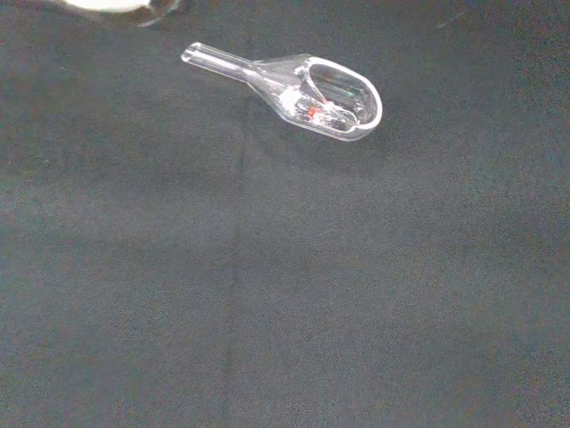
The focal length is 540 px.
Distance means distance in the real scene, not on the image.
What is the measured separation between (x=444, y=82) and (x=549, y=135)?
0.233 ft

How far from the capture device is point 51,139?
0.260 metres

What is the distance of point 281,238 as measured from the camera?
10.34 inches

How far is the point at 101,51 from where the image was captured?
11.35 inches

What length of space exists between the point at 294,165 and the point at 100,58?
0.380 feet

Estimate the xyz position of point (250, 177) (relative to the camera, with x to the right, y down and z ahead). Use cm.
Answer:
(-1.9, -1.9, 27.3)

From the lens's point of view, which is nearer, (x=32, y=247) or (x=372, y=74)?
(x=32, y=247)

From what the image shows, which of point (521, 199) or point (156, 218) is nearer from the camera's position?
point (156, 218)

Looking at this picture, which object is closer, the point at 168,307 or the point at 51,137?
the point at 168,307

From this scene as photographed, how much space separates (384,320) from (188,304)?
0.298 ft

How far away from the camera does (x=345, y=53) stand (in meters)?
0.325

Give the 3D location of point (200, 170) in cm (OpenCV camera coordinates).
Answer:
(-4.3, -2.2, 26.9)

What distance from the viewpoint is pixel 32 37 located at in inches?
11.18

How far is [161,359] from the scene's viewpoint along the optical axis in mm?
226

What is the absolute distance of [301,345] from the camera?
0.794 ft

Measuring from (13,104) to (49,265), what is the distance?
8.6 cm

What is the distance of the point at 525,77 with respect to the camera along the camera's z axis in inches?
13.89
